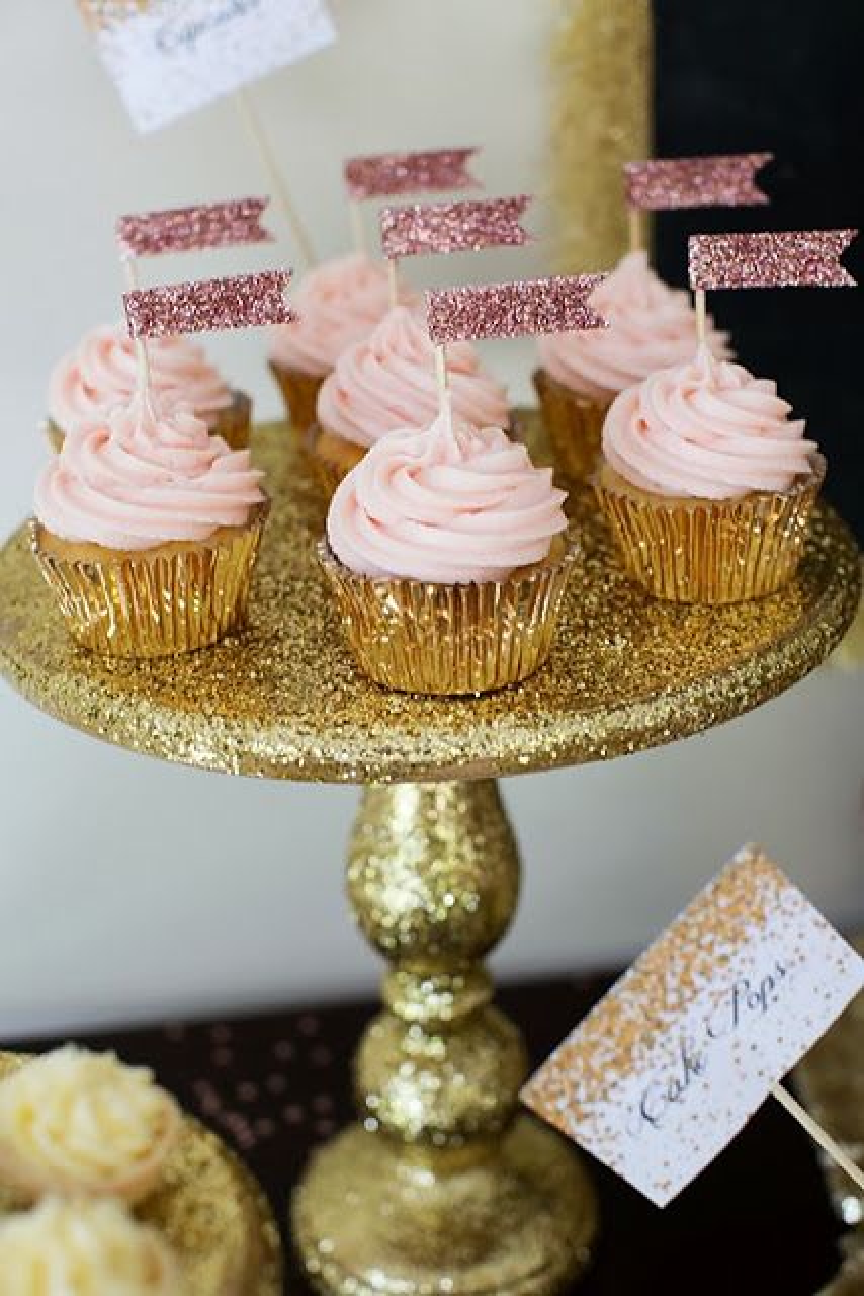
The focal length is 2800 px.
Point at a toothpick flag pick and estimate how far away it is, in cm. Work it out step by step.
Location: (209, 304)
Edges: (126, 314), (284, 296)
Apparent span = √((284 − 126)² + (314 − 296)²) = 159 px
Physical span ≈ 4.3 cm
Distance = focal length × physical span / apparent span = 2800 × 4.3 / 159 = 75.7 cm
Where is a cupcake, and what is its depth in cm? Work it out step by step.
Location: (448, 559)
Edges: (440, 416), (456, 691)
Apparent span = √((456 − 440)² + (691 − 416)²) = 275 px
Physical span ≈ 7.4 cm
Distance = focal length × physical span / apparent span = 2800 × 7.4 / 275 = 75.3 cm
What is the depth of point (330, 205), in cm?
96.8
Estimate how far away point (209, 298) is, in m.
0.753
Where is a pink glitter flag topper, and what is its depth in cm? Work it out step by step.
Location: (512, 308)
Edges: (427, 316), (587, 302)
Apparent span = √((587 − 427)² + (316 − 302)²) = 161 px
Physical span ≈ 4.2 cm
Distance = focal length × physical span / apparent span = 2800 × 4.2 / 161 = 73.0 cm
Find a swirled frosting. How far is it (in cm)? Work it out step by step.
Location: (444, 507)
Edges: (328, 515), (563, 499)
Apparent span = √((563 − 328)² + (515 − 499)²) = 236 px
Physical span ≈ 6.3 cm
Distance = focal length × physical span / apparent span = 2800 × 6.3 / 236 = 74.7 cm
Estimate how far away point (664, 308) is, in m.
0.869
